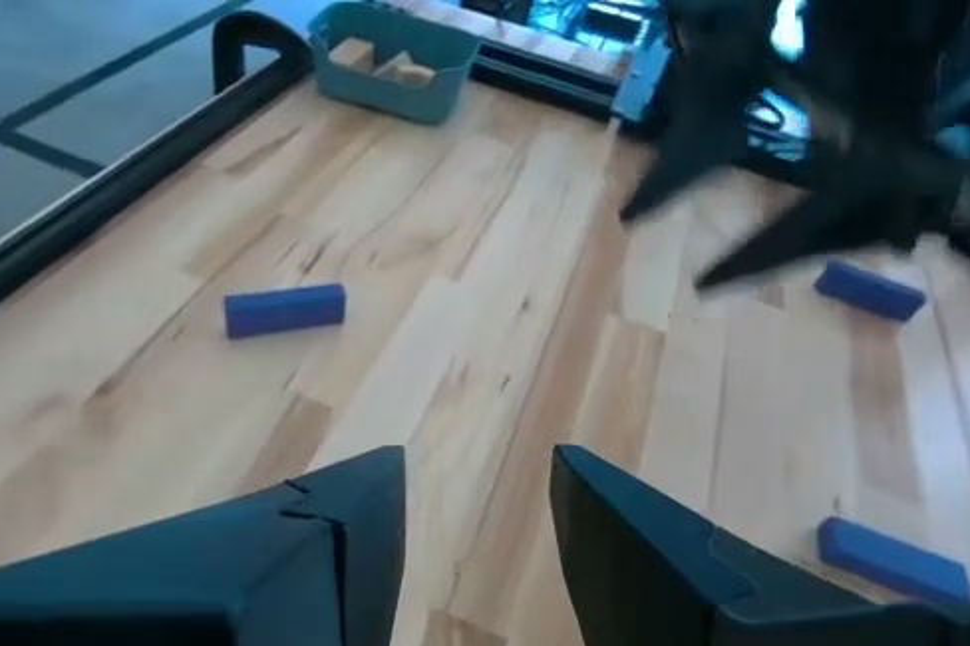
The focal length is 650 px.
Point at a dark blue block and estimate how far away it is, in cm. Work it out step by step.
Pixel: (847, 285)
Endpoints: (823, 274), (916, 309)
Apparent size = sqrt((916 - 823)**2 + (309 - 274)**2) = 99 px
True size ~ 7.7 cm
Distance = focal length * true size / apparent size = 650 * 7.7 / 99 = 50.6 cm
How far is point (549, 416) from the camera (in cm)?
40.5
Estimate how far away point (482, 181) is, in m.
0.573
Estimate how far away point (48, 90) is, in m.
2.156
